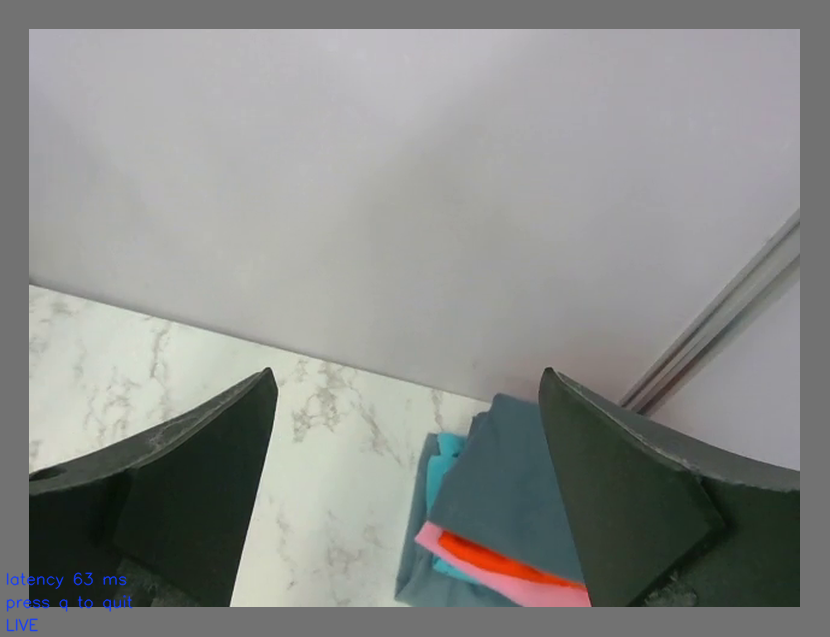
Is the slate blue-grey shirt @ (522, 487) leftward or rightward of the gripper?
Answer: Going by the photo, right.
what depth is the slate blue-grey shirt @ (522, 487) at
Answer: It's roughly 19.2 in from the lens.
